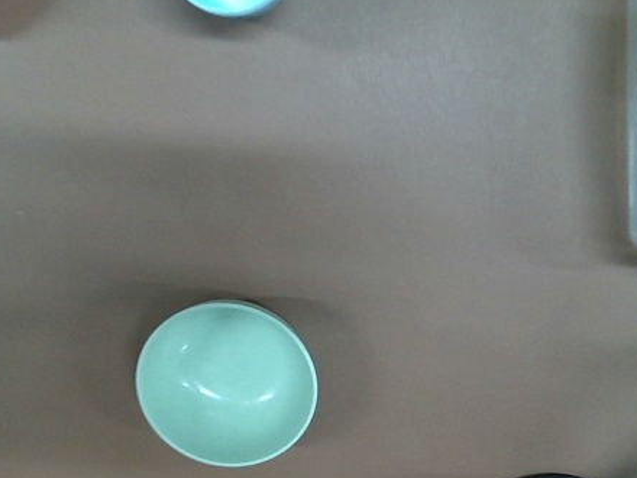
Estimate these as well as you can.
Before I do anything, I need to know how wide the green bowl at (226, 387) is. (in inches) 5.4 inches
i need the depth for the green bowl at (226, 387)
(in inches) 18.1 inches
